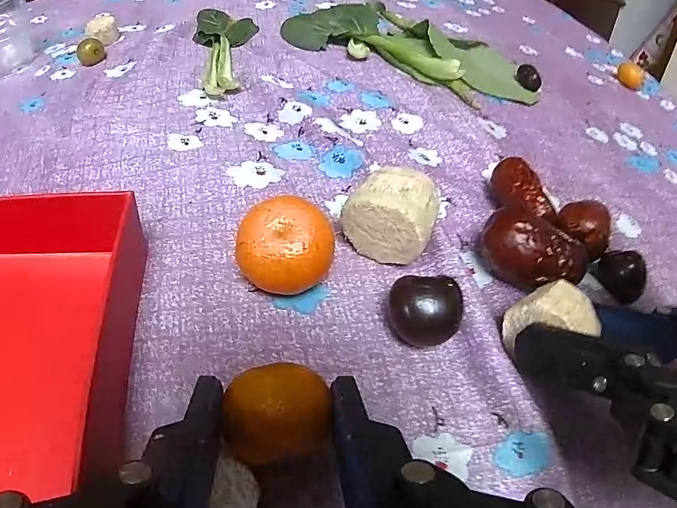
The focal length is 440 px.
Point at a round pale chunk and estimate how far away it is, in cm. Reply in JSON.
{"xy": [390, 214], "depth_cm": 15.8}
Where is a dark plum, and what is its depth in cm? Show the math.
Position in the image: (424, 310)
Endpoints: (423, 348), (425, 276)
Size in pixels = sqrt((425 - 423)**2 + (348 - 276)**2) = 72 px
Real size ~ 2.5 cm
Distance = focal length * real size / size in pixels = 440 * 2.5 / 72 = 15.3 cm
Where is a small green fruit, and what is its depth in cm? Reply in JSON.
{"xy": [91, 50], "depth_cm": 29.2}
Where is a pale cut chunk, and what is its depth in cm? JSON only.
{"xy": [233, 499], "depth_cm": 10.4}
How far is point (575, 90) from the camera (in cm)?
30.5
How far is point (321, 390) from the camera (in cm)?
11.7
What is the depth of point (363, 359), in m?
0.151
